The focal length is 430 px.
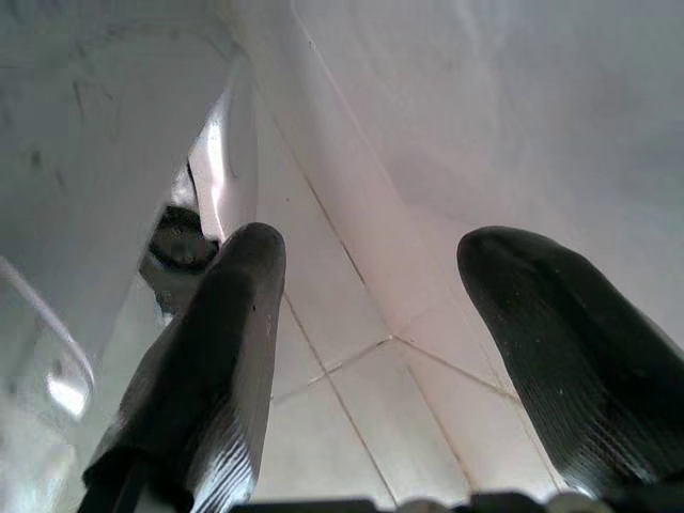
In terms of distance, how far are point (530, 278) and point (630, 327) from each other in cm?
1.6

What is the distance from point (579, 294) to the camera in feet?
0.215

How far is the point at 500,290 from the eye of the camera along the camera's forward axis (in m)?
0.083

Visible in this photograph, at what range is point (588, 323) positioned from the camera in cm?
6.2

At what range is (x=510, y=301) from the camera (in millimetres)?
79

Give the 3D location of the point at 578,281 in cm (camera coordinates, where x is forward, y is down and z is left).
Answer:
(6.8, 0.6, -3.8)

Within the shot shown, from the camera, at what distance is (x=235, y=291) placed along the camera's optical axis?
0.067m

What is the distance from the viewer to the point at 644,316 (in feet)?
0.211

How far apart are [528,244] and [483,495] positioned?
45 millimetres

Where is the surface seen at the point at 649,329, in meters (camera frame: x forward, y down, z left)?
(0.061, 0.012, -0.044)

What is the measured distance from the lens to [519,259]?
0.077 meters

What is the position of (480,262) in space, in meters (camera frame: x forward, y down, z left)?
(0.091, 0.003, -0.030)

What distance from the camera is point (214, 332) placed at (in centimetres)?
6.0

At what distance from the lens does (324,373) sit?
539 millimetres
